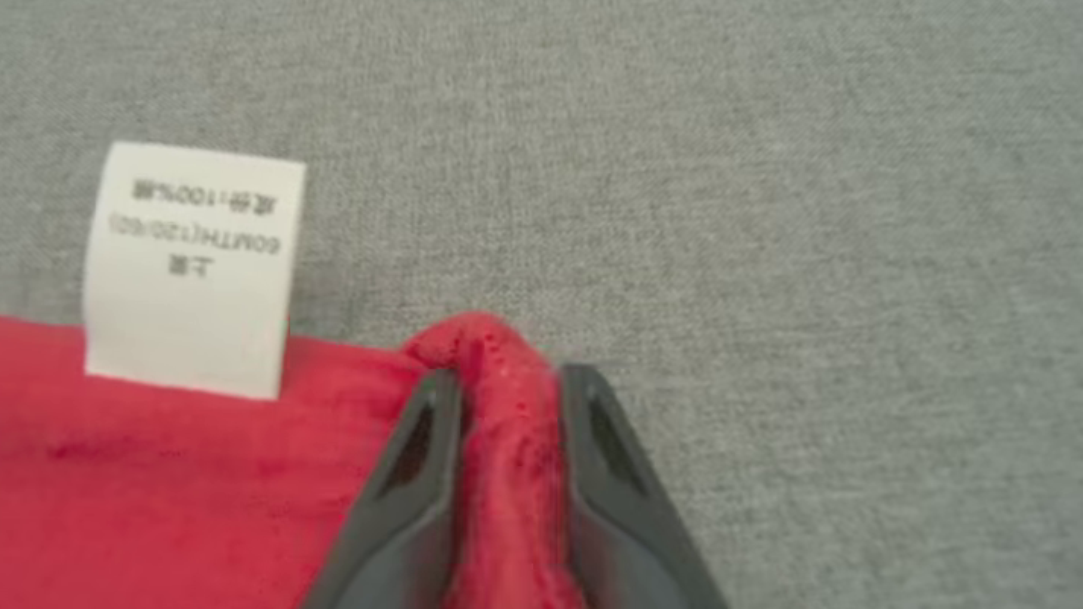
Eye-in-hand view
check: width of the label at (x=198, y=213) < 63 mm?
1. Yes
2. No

1. Yes

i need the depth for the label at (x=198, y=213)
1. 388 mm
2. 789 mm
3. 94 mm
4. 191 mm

3. 94 mm

